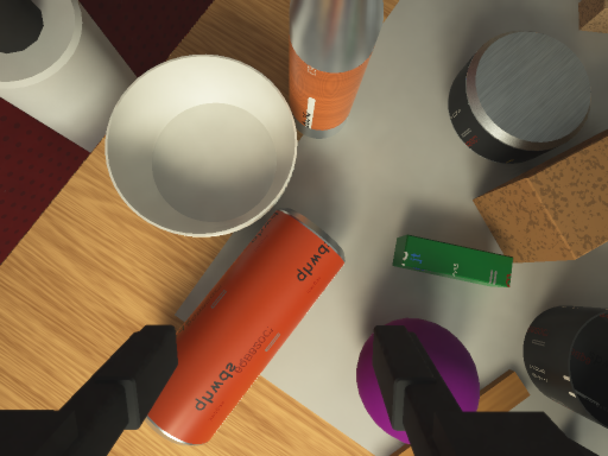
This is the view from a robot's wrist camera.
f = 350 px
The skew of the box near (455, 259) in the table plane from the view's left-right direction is 12°.
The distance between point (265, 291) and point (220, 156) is 0.11 meters.
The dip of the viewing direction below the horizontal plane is 82°.
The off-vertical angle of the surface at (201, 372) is 89°.
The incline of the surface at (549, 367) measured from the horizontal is 88°.
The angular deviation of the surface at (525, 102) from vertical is 90°.
